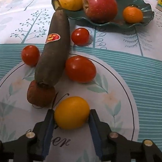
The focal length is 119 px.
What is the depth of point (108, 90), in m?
0.140
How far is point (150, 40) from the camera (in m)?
0.175
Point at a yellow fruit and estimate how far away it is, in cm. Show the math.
Position in the image: (72, 112)
Opposite edges: (54, 113), (89, 113)
Apparent span = 89 - 54 = 35 px
Actual span: about 3.3 cm
Distance = focal length * actual span / apparent span = 119 * 3.3 / 35 = 11.2 cm
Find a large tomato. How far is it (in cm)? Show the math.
Position in the image: (80, 69)
Opposite edges: (65, 66), (96, 72)
Apparent span = sqrt((96 - 65)^2 + (72 - 66)^2) = 32 px
Actual span: about 3.5 cm
Distance = focal length * actual span / apparent span = 119 * 3.5 / 32 = 13.0 cm
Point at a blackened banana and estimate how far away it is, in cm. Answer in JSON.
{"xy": [54, 53], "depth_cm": 12.6}
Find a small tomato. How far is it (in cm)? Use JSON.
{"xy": [30, 55], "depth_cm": 15.1}
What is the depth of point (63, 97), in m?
0.141
